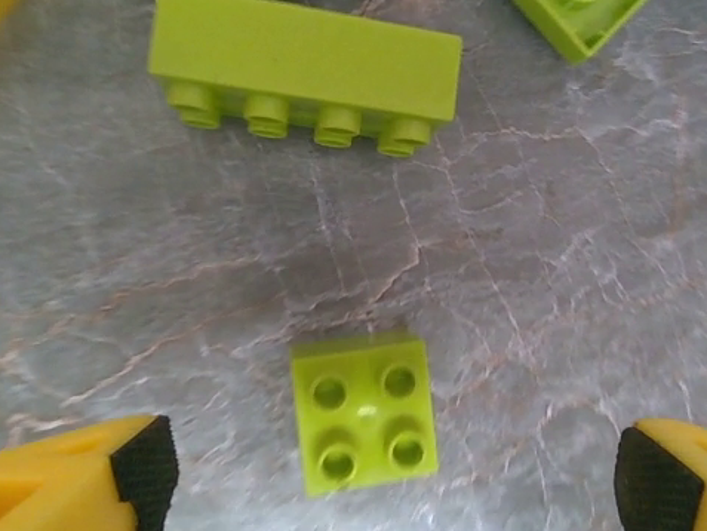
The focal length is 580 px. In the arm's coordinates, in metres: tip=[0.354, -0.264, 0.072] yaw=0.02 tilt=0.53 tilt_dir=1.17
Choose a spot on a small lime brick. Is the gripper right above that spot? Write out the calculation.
Small lime brick: at (363, 411)
Spot straight below the gripper: (356, 387)
Gap right in the image ≈ 0.002 m
Gap up in the image ≈ -0.005 m
Image right, in the arm's axes = (cos(yaw), sin(yaw)) = (cos(0.02), sin(0.02)) = (1.000, 0.020)
Image up, in the arm's axes = (-sin(yaw), cos(yaw)) = (-0.020, 1.000)
Move = gap right × image right + gap up × image up = 0.002 × (1.000, 0.020) + (-0.005) × (-0.020, 1.000) = (0.002, -0.005) m
Goal = tip + move = (0.354, -0.264) + (0.002, -0.005) = (0.356, -0.269) m
Length of the move = √(0.002² + (-0.005)²) = 0.005 m
Lined up (within 0.02 m)? 0.005 < 0.02, so yes
